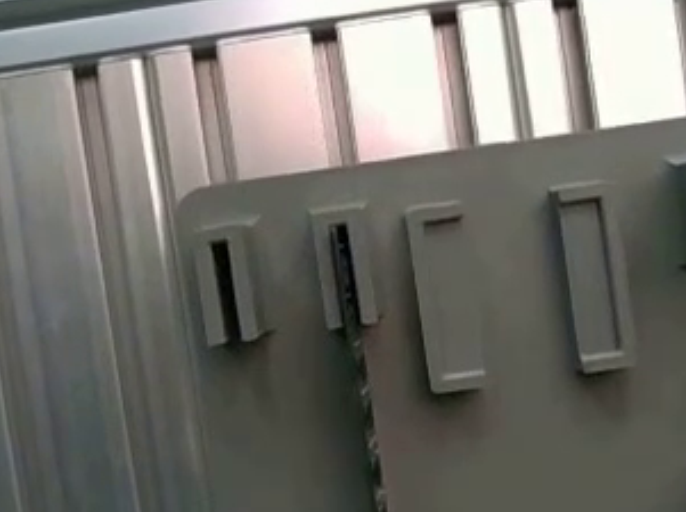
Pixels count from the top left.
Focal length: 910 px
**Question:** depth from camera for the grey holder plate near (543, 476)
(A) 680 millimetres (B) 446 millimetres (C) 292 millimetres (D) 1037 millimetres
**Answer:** C

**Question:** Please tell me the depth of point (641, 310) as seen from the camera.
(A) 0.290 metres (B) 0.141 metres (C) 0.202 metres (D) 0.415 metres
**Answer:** A

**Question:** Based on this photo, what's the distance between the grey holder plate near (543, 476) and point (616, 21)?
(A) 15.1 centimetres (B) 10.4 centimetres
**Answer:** A

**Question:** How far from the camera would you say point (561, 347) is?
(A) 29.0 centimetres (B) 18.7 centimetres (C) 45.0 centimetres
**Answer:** A

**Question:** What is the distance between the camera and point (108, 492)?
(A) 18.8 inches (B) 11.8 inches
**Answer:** B

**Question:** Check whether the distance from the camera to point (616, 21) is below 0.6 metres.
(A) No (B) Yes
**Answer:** B

